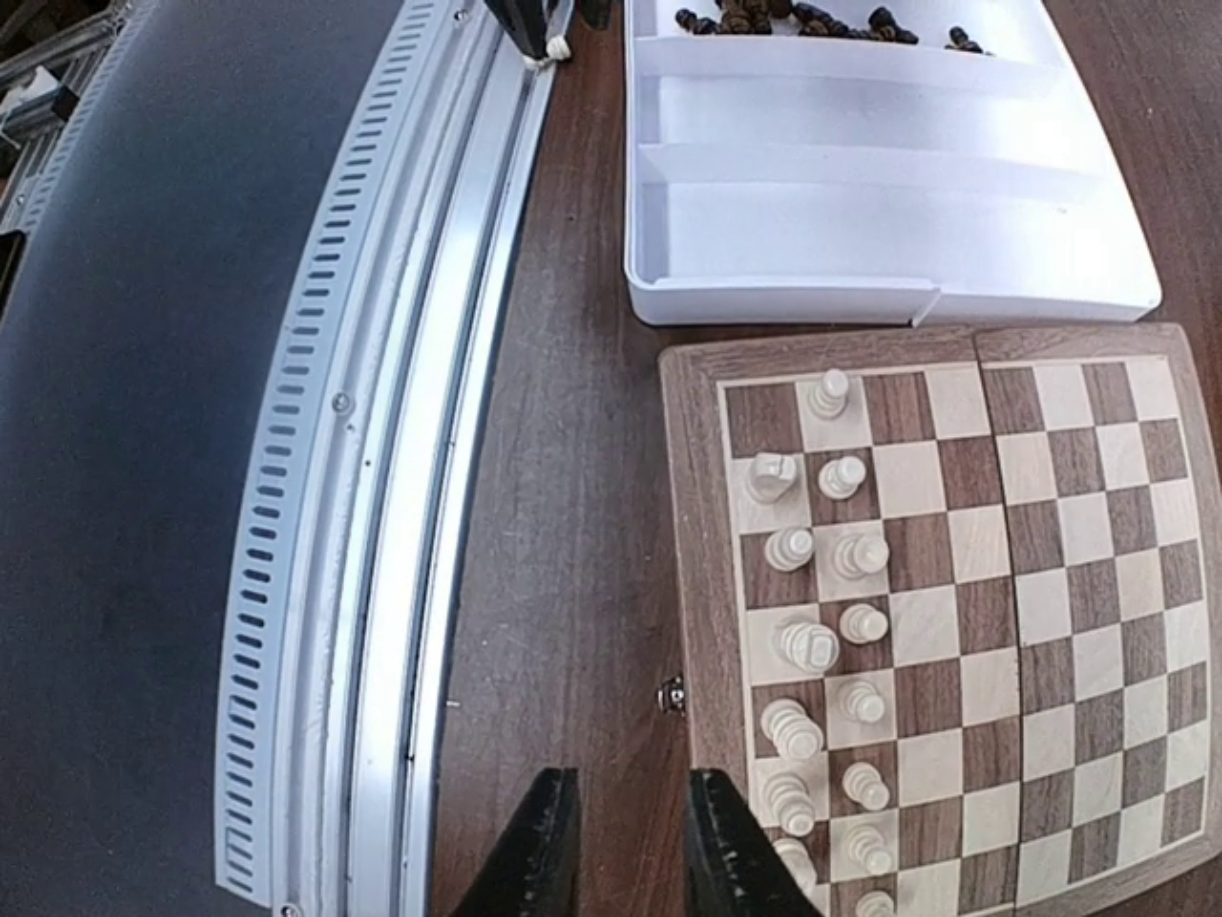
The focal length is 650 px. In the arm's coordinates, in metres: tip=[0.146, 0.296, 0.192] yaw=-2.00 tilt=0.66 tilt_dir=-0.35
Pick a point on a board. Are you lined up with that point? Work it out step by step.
Board: pixel (1041, 746)
Where the gripper would land, going straight down: (658, 684)
Error right in the picture ≈ 0.167 m
Error up in the picture ≈ -0.041 m
Picture right, in the arm's axes = (cos(yaw), sin(yaw)) = (cos(-2.00), sin(-2.00)) = (-0.416, -0.909)
Picture up, in the arm's axes = (-sin(yaw), cos(yaw)) = (0.909, -0.416)
Move = error right × picture right + error up × picture up = 0.167 × (-0.416, -0.909) + (-0.041) × (0.909, -0.416) = (-0.107, -0.135) m
Target = tip + move = (0.146, 0.296) + (-0.107, -0.135) = (0.039, 0.161) m
Distance to move = √((-0.107)² + (-0.135)²) = 0.172 m
Lined up (within 0.02 m)? 0.172 ≥ 0.02, so no
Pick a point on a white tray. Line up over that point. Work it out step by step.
White tray: pixel (821, 180)
Where the gripper would land, going straight down: (658, 684)
Error right in the picture ≈ 0.093 m
Error up in the picture ≈ 0.241 m
Picture right, in the arm's axes = (cos(yaw), sin(yaw)) = (cos(-2.00), sin(-2.00)) = (-0.416, -0.909)
Picture up, in the arm's axes = (-sin(yaw), cos(yaw)) = (0.909, -0.416)
Move = error right × picture right + error up × picture up = 0.093 × (-0.416, -0.909) + 0.241 × (0.909, -0.416) = (0.180, -0.185) m
Target = tip + move = (0.146, 0.296) + (0.180, -0.185) = (0.326, 0.111) m
Distance to move = √(0.180² + (-0.185)²) = 0.258 m
Lined up to begin with (within 0.02 m)? 0.258 ≥ 0.02, so no
